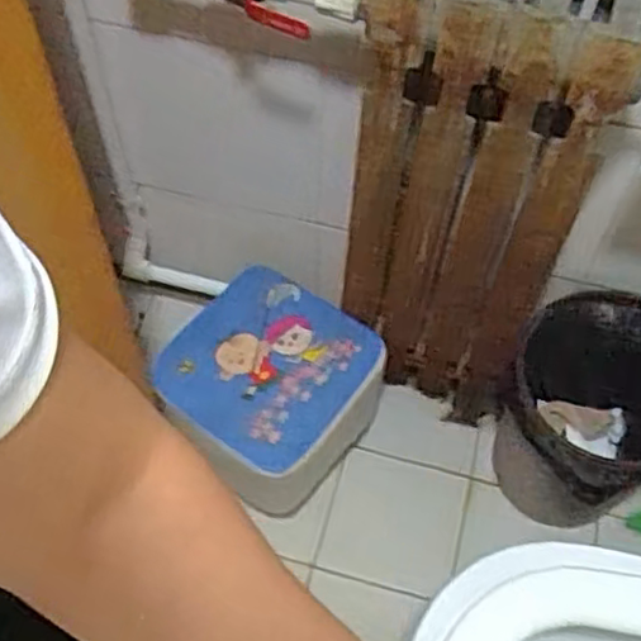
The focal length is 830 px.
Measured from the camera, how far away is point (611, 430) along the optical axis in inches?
49.41

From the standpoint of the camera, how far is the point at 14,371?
0.854 feet

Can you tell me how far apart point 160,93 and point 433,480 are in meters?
0.724

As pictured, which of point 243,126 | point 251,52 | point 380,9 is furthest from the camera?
point 243,126

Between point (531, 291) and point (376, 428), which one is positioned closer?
point (531, 291)

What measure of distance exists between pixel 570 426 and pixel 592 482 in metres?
0.271

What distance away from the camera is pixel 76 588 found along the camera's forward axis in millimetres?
330

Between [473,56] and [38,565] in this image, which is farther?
[473,56]

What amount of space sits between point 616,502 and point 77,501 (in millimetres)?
1161

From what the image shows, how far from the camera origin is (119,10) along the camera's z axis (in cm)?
103.2

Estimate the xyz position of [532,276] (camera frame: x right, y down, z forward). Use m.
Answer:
(0.268, -0.055, 1.046)

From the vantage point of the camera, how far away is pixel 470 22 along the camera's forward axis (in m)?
0.758

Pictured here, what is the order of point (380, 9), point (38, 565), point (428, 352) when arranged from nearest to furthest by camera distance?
point (38, 565)
point (380, 9)
point (428, 352)

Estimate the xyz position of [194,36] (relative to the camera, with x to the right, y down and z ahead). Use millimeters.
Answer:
(-155, -349, 1019)

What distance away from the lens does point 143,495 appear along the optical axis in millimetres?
342

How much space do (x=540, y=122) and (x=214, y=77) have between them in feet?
1.458

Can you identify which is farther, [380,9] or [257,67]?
[257,67]

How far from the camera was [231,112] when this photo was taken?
3.619 ft

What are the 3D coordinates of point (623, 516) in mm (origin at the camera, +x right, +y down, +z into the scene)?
(473, 305, 1297)

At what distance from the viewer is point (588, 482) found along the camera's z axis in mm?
1006

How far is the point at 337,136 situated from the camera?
1062mm

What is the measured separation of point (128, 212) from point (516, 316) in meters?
0.619

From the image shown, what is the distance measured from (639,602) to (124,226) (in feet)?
2.974
